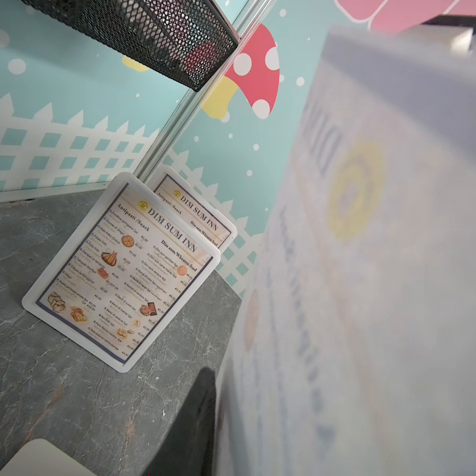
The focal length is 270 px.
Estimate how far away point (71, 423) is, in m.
0.312
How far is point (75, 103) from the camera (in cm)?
45.8
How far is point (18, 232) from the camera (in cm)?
41.6
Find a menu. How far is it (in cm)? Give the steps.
Location: (139, 260)
Edges: (81, 334), (169, 219)
Size in the image = sqrt((169 - 81)^2 + (334 - 219)^2) = 145 px
Real size ≈ 19.6 cm
Depth = focal length * real size / size in the image = 270 * 19.6 / 145 = 36.5 cm
